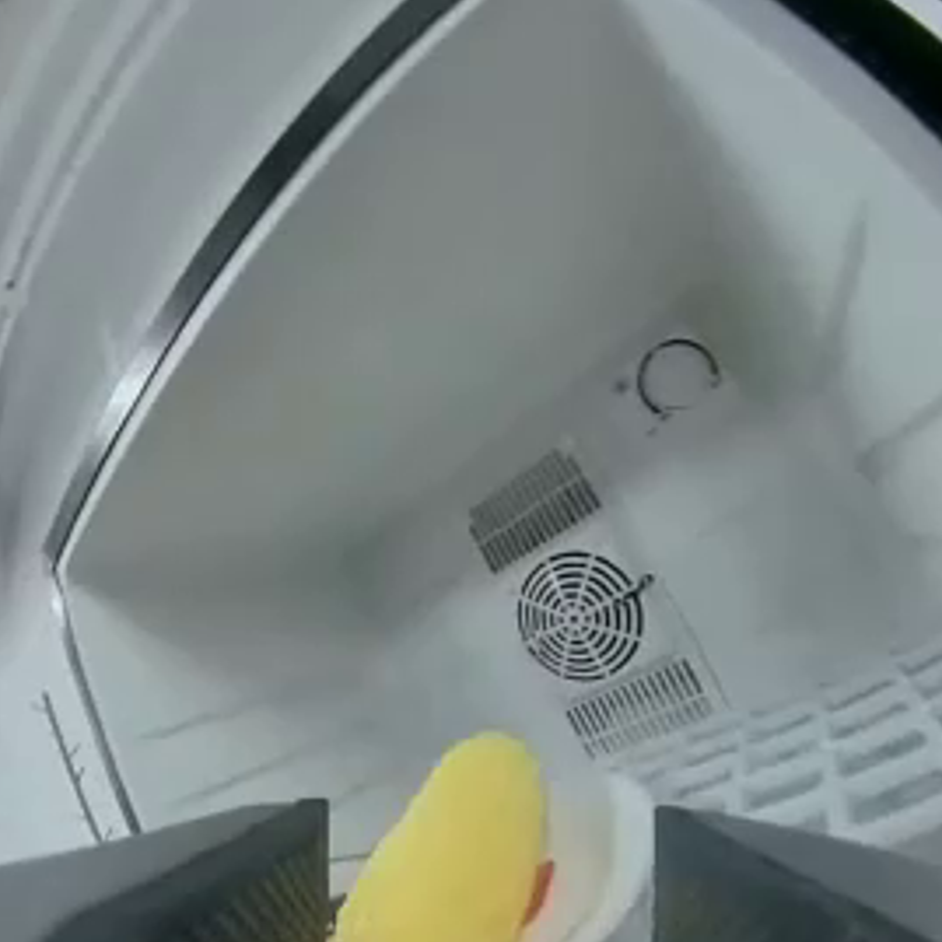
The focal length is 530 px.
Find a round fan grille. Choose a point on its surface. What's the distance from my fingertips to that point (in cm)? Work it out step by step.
Where the fingertips would meet: pixel (446, 793), depth ≈ 10.7 cm
Round fan grille: pixel (579, 600), depth ≈ 31.3 cm
Forward = object depth - fingertip depth = 31.3 - 10.7 = 20.6 cm
Right of the fingertips ≈ 6.7 cm
Down from the fingertips ≈ -1.9 cm
Distance = sqrt(forward^2 + right^2 + down^2) = sqrt(20.6^2 + 6.7^2 + (-1.9)^2) = 21.7 cm
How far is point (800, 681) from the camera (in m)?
0.26
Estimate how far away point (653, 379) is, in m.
0.29
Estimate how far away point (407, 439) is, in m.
0.30
